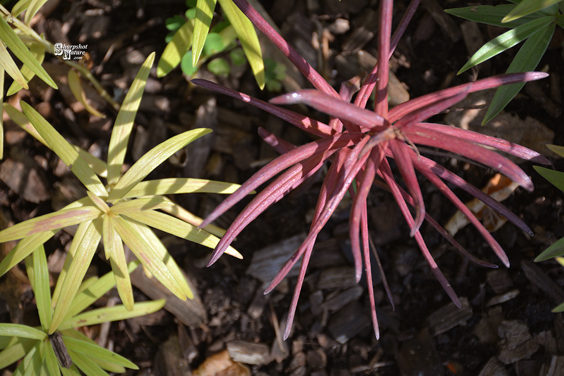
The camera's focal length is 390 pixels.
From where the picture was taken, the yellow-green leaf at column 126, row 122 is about 17.4 centimeters away.
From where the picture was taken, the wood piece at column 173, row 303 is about 23.5 centimeters away.
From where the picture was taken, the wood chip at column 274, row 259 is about 23.3 centimeters away.
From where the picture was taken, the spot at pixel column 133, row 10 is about 25.0 centimeters away.
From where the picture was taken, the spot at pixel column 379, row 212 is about 23.1 centimeters away.
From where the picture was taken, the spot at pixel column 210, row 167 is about 24.3 centimeters away.
